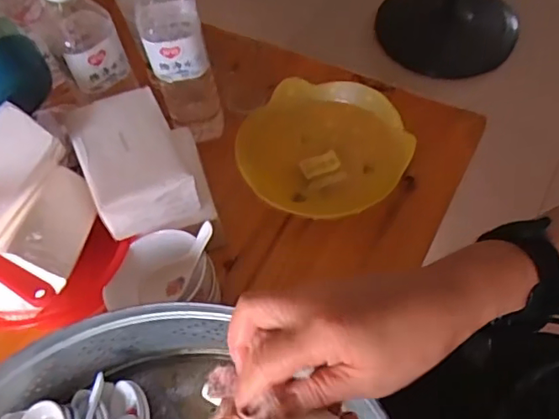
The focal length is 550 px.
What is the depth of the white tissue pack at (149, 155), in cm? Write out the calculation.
Endpoints: (117, 94), (158, 231)
Actual span ≈ 14.3 cm
Span in pixels = √((158 - 117)² + (231 - 94)²) = 143 px
Depth = focal length × actual span / span in pixels = 550 × 14.3 / 143 = 55.0 cm
